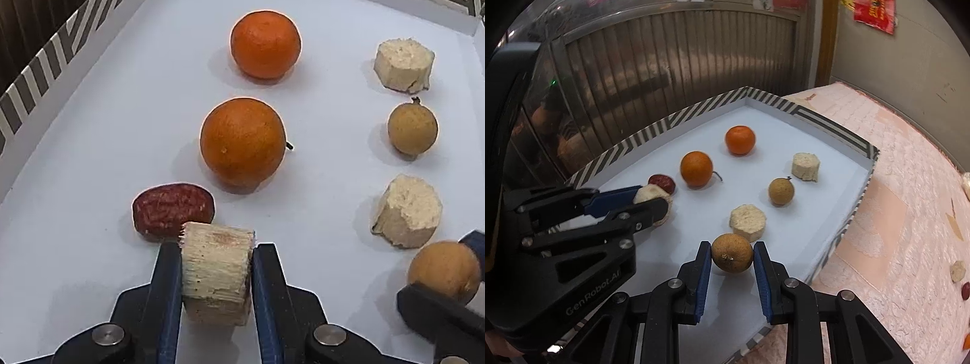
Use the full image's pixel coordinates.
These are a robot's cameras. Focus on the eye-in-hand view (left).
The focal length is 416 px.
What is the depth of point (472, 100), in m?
0.204
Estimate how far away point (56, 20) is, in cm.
36.8
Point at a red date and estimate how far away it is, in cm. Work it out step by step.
Location: (172, 209)
Endpoints: (132, 215), (214, 208)
Span in the image = sqrt((214 - 132)^2 + (215 - 208)^2) = 82 px
True span ≈ 2.8 cm
Distance from the camera = focal length * true span / span in the image = 416 * 2.8 / 82 = 14.2 cm
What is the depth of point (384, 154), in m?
0.177
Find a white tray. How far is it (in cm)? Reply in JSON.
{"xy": [59, 56], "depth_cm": 16.6}
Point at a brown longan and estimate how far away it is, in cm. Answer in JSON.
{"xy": [411, 127], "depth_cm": 16.3}
